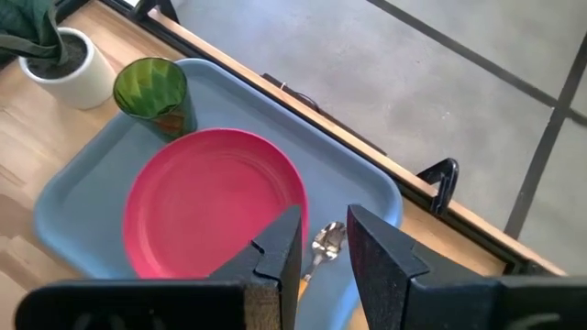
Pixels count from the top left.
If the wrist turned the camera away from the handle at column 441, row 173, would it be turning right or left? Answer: left
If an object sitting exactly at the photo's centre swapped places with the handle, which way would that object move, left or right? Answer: right
